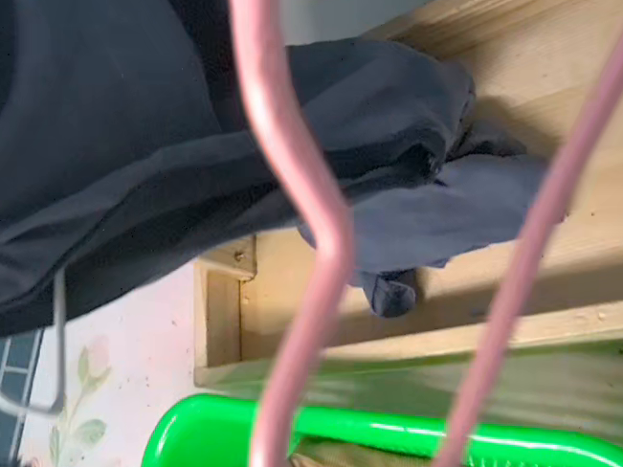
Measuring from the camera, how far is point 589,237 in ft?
1.488

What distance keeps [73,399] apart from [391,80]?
0.498 metres

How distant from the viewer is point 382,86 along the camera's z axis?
406 millimetres

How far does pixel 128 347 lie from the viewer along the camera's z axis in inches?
26.31

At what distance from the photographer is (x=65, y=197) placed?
0.252 meters

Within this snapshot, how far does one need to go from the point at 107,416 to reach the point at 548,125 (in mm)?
487

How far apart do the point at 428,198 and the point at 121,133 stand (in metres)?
0.228

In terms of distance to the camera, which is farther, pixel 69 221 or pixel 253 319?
pixel 253 319

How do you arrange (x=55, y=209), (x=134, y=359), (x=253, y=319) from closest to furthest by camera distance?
(x=55, y=209)
(x=253, y=319)
(x=134, y=359)

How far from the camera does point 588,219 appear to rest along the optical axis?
45.8 centimetres

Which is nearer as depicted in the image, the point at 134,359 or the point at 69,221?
the point at 69,221

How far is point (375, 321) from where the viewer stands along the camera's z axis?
1.661 feet

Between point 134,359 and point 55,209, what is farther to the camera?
point 134,359

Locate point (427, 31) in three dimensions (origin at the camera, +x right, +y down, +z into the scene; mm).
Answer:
(86, -141, 547)

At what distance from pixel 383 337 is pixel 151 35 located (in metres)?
0.251

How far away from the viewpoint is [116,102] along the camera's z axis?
0.957 feet

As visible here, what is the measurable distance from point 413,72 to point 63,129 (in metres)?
0.231

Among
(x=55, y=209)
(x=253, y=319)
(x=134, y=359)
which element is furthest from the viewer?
(x=134, y=359)

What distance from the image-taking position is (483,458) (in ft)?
1.242

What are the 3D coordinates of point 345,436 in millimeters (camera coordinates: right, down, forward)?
(21, 125, 414)

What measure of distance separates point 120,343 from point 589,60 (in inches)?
19.20

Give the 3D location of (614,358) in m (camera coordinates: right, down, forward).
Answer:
(0.190, 0.077, 0.430)

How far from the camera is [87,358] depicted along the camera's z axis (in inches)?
27.51
